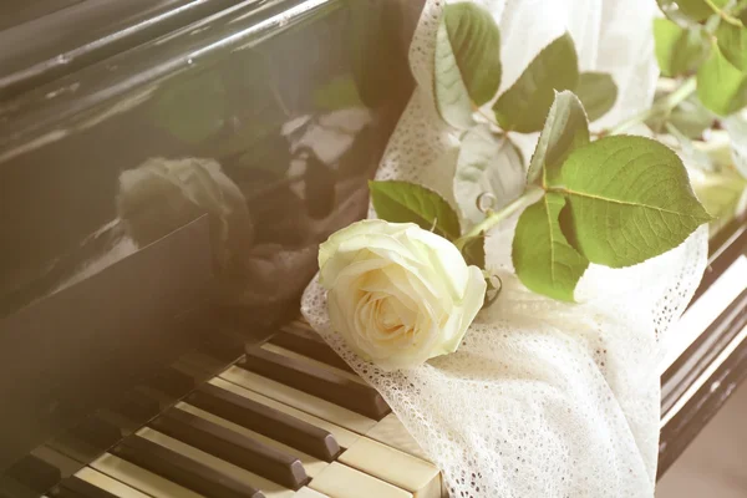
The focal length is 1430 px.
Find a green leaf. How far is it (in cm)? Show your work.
Pixel: (628, 201)
Opposite edges: (554, 188), (710, 216)
Size in pixels = sqrt((710 - 554)^2 + (216 - 188)^2) = 158 px
Actual size: about 7.9 cm
Depth = focal length * actual size / size in pixels = 1430 * 7.9 / 158 = 71.5 cm
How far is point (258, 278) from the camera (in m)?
0.74
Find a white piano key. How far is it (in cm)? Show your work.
Pixel: (299, 400)
Opposite edges: (224, 371), (372, 427)
Size in pixels = sqrt((372 - 224)^2 + (427 - 371)^2) = 158 px
Actual size: about 7.8 cm
Depth = focal length * actual size / size in pixels = 1430 * 7.8 / 158 = 70.6 cm
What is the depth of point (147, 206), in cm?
65.6
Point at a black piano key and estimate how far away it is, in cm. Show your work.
Pixel: (233, 447)
Opposite edges: (158, 417), (308, 479)
Size in pixels = sqrt((308 - 158)^2 + (479 - 417)^2) = 162 px
Actual size: about 7.5 cm
Depth = focal length * actual size / size in pixels = 1430 * 7.5 / 162 = 66.2 cm
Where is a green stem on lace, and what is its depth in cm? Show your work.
Pixel: (659, 107)
Opposite edges: (605, 133), (695, 85)
Size in pixels = sqrt((695 - 605)^2 + (133 - 85)^2) = 102 px
Actual size: about 6.3 cm
Depth = focal length * actual size / size in pixels = 1430 * 6.3 / 102 = 88.3 cm
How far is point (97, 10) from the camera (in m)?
0.62
